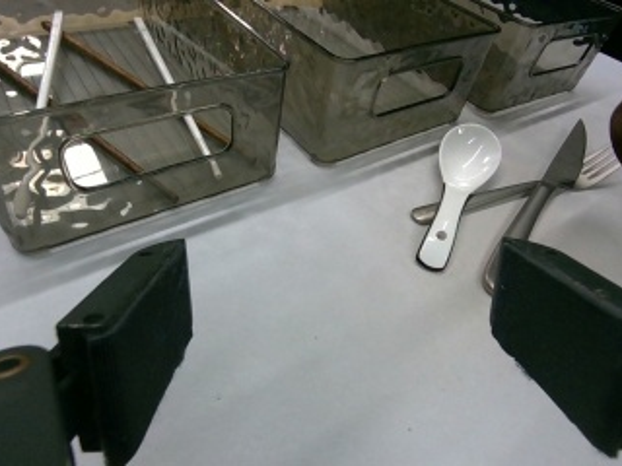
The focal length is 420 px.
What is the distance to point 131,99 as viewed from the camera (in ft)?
0.600

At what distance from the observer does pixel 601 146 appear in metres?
0.364

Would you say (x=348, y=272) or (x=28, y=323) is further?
(x=348, y=272)

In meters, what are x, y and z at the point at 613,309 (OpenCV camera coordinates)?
(0.048, 0.012, 0.066)

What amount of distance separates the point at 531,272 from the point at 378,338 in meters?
0.132

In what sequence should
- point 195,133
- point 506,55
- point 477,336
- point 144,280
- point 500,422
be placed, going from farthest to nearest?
point 506,55 > point 195,133 > point 477,336 > point 500,422 > point 144,280

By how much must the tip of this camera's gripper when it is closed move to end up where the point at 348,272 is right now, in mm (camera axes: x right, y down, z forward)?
(12, 14, 117)

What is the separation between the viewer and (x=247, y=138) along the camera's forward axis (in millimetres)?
237

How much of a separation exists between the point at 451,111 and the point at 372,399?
24.6 cm

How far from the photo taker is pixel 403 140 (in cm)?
32.6

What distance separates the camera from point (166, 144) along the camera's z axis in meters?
0.279

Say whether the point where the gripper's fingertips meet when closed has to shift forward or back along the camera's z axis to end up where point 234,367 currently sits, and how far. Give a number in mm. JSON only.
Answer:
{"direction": "forward", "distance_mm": 71}

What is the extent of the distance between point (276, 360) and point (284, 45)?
0.190 meters

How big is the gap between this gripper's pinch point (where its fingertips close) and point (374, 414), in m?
0.097

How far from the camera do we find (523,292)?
83mm

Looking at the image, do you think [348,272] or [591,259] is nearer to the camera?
[348,272]

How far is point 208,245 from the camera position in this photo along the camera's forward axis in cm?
23.0

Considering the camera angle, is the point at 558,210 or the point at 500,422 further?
the point at 558,210

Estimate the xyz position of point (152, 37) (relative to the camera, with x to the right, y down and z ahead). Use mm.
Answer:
(-142, -176, 376)

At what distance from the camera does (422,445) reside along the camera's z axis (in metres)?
0.173

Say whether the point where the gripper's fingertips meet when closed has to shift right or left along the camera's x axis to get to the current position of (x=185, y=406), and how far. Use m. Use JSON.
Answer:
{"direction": "left", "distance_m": 0.060}

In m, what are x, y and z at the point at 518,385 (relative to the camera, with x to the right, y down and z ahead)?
(0.097, 0.072, 0.197)

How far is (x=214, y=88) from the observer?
0.203 meters

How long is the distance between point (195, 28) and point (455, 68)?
0.193 meters

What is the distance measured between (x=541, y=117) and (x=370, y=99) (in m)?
0.211

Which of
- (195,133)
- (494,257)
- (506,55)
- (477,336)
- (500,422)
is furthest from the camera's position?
(506,55)
